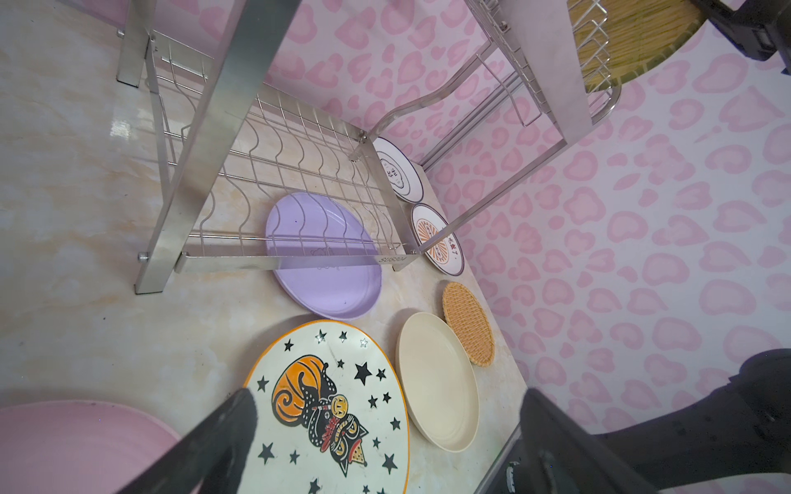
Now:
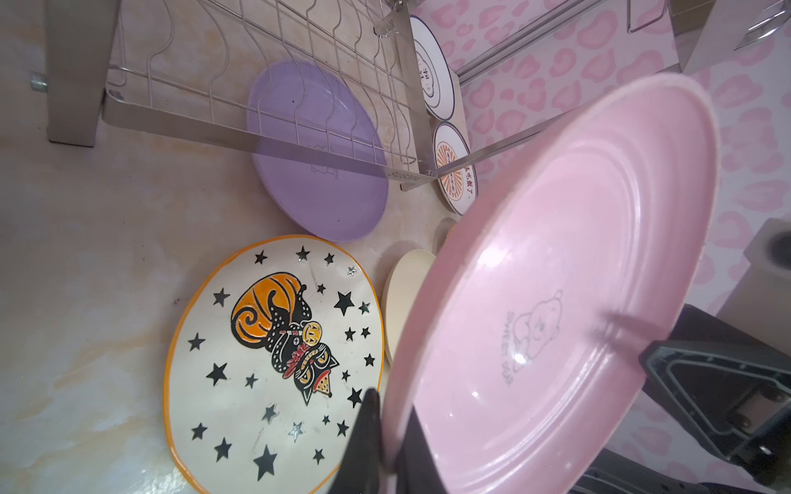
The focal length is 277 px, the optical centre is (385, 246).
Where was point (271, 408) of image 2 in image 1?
[314, 482]
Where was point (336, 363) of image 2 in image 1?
[366, 432]
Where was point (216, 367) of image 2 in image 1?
[265, 447]
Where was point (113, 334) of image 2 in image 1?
[185, 429]
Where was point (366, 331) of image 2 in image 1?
[387, 396]
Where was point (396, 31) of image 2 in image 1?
[365, 155]
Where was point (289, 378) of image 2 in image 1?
[326, 451]
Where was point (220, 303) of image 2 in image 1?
[262, 389]
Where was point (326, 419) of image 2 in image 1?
[366, 489]
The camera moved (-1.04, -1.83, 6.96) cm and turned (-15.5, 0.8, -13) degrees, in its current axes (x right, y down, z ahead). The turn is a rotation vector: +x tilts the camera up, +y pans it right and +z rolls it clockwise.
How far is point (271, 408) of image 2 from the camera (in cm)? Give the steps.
In image 1: (314, 482)
Lens distortion: small, but non-square pixels can throw off triangulation
Depth by eye: about 24.3 cm
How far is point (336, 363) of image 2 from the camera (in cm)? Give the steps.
In image 1: (366, 432)
Lens distortion: small, but non-square pixels can throw off triangulation
Depth by eye: about 30.2 cm
